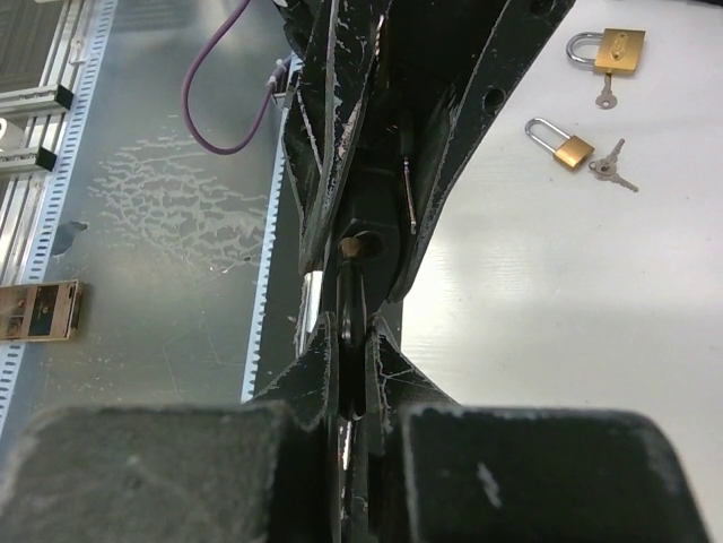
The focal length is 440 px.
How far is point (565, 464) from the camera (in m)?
0.032
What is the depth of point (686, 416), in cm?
37.0
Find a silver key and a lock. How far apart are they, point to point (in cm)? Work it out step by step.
Silver key: at (606, 101), depth ≈ 45.9 cm
Lock: at (576, 149), depth ≈ 44.1 cm
Gap across the image ≈ 6.9 cm
Depth gap = 45.9 − 44.1 = 1.8 cm
Straight-line distance = √(gap across the image² + depth gap²) = √(6.9² + 1.8²) = 7.1 cm
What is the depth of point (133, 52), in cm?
67.9
